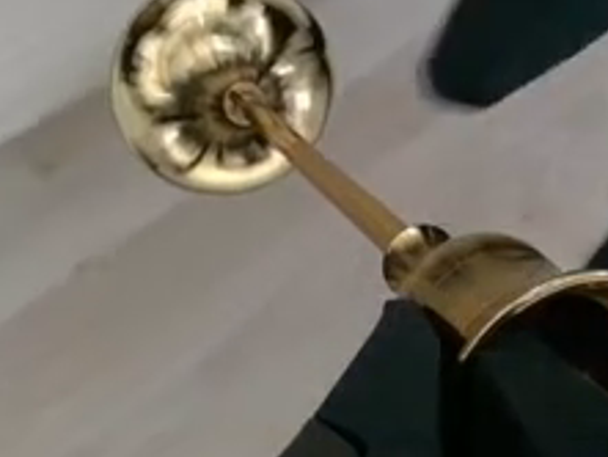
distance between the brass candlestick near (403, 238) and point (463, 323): 42mm
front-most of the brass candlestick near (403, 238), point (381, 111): the brass candlestick near (403, 238)
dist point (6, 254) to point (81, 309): 45mm
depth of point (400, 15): 527mm
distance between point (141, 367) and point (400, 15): 251mm
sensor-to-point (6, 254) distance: 440mm
